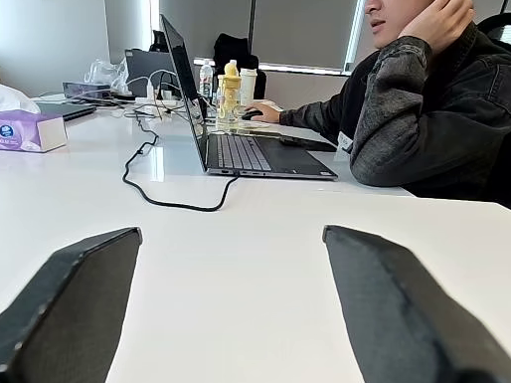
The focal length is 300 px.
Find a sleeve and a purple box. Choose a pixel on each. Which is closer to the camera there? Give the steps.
Sleeve: pixel (407, 145), depth ≈ 49.9 cm
Purple box: pixel (15, 130), depth ≈ 55.2 cm
Compare the depths: 49.9 < 55.2
Closer to the camera: sleeve
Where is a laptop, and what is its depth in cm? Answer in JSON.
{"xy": [228, 153], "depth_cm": 65.8}
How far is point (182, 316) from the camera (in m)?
0.229
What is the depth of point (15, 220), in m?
0.337
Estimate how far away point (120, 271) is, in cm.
8.8
